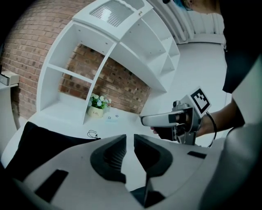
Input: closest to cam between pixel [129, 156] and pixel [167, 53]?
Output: pixel [129, 156]
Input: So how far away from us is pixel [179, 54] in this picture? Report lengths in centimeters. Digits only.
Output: 62.0
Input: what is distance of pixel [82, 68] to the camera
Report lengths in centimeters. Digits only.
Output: 42.2
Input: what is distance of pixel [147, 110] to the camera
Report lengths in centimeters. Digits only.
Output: 84.2
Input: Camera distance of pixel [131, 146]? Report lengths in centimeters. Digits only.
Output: 33.4
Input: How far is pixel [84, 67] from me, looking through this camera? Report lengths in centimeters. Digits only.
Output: 42.5
